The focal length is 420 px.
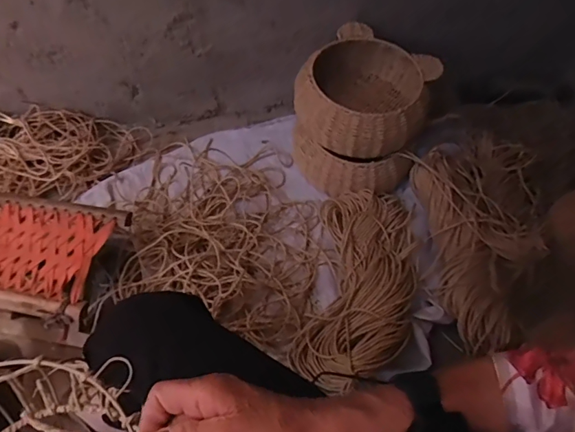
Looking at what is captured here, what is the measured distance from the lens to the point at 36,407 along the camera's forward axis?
47.9cm

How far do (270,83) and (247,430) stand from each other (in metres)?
1.075

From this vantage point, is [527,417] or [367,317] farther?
[367,317]

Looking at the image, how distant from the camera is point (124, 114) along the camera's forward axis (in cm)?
119.5

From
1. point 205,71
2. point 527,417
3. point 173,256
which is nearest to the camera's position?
point 527,417

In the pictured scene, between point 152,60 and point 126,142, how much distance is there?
0.251 metres

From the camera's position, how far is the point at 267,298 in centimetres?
92.7

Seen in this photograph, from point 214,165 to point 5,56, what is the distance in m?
0.535

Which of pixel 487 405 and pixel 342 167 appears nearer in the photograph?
pixel 487 405

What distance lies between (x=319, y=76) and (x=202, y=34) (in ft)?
0.986

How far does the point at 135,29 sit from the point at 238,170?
408 millimetres

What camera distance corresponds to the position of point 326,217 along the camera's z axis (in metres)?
1.001

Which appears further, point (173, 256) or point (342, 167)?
point (342, 167)

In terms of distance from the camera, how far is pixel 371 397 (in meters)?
0.298

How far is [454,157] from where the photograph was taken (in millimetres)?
1068

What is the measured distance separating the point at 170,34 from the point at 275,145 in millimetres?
395

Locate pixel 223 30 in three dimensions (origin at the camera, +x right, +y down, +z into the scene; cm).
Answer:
(-15.5, -45.3, 103.3)

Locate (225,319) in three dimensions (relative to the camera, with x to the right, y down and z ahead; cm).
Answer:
(-12.7, 21.0, 86.0)

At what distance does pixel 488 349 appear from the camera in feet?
2.726

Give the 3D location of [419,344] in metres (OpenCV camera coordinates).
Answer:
(0.266, 0.261, 0.856)

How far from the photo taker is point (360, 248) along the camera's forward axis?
37.66 inches

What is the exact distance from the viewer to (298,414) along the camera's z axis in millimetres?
280

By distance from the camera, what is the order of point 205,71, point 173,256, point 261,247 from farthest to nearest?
1. point 205,71
2. point 261,247
3. point 173,256
